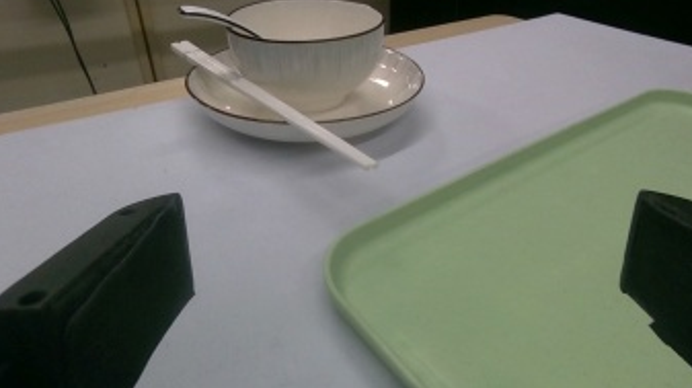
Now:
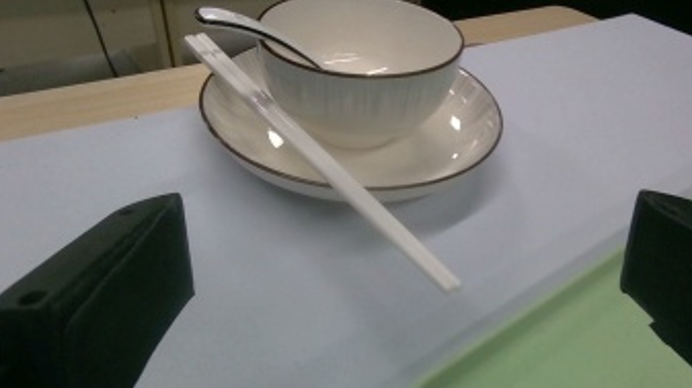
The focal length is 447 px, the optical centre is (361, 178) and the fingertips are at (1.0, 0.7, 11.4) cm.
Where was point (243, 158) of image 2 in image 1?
[219, 112]
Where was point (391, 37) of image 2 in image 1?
[330, 25]
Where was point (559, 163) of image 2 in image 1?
[478, 113]
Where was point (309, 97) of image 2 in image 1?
[266, 66]
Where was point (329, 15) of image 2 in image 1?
[285, 14]
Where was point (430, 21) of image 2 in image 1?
[360, 11]
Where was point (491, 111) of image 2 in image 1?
[413, 72]
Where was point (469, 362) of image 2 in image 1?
[389, 220]
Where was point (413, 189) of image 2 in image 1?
[353, 122]
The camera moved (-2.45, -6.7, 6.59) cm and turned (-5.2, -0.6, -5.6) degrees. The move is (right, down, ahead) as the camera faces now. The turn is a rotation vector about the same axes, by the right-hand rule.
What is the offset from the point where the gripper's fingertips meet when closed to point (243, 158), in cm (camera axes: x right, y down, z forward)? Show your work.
In image 1: (219, 112)
Lens distortion: small
Corrected for the turn = (219, 112) rotated by (5.2, 0.6, 5.6) degrees = (231, 57)
Parallax in y = 57 - 158 = -101 px
Pixels from centre = 57 - 178 = -121 px
Depth = (focal length * move down - pixels from centre * move ahead) / parallax = (447 * (-6.7) - (-121) * 6.59) / (-101) = (-2994.9 - (-797.39)) / (-101) = -2197.51 / (-101) = 21.8 cm
Right of the camera = (x - centre x) * depth / focal length = (243 - 361) * 21.8 / 447 = -5.8 cm
Down from the camera = (y - centre y) * depth / focal length = (158 - 178) * 21.8 / 447 = -1.0 cm
From the fingertips = (right, down, depth) - fingertips = (-5.8, -1.0, 21.8) - (1.0, 0.7, 11.4) = (-6.8, -1.7, 10.4) cm
Is that point where the fingertips would close? no
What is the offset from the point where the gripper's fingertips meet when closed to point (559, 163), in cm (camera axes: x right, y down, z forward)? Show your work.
In image 1: (478, 113)
Lens distortion: small
Corrected for the turn = (478, 113) rotated by (5.2, 0.6, 5.6) degrees = (493, 83)
Parallax in y = 83 - 163 = -80 px
Pixels from centre = 83 - 178 = -95 px
Depth = (focal length * move down - pixels from centre * move ahead) / parallax = (447 * (-6.7) - (-95) * 6.59) / (-80) = (-2994.9 - (-626.05)) / (-80) = -2368.85 / (-80) = 29.6 cm
Right of the camera = (x - centre x) * depth / focal length = (559 - 361) * 29.6 / 447 = 13.1 cm
Down from the camera = (y - centre y) * depth / focal length = (163 - 178) * 29.6 / 447 = -1.0 cm
From the fingertips = (right, down, depth) - fingertips = (13.1, -1.0, 29.6) - (1.0, 0.7, 11.4) = (12.1, -1.7, 18.2) cm
Is that point where the fingertips would close? no
